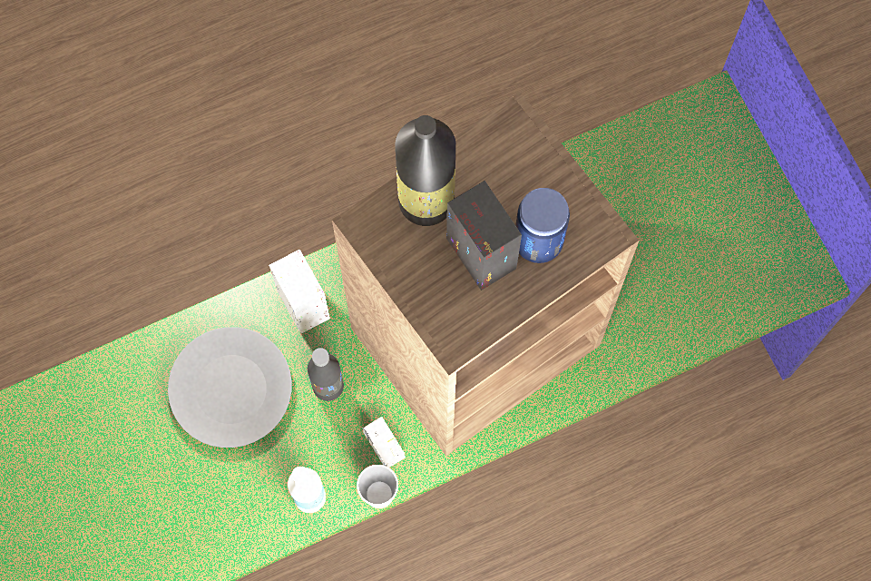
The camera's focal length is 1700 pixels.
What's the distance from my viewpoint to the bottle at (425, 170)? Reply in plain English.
From the look of it, the bottle at (425, 170) is 2.42 m from the camera.
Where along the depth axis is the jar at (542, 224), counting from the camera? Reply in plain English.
The z-distance from the camera to the jar at (542, 224) is 2.50 m.
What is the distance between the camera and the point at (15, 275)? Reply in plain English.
The distance from the camera to the point at (15, 275) is 4.04 m.
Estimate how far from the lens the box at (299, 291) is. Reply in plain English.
The box at (299, 291) is at a depth of 3.12 m.
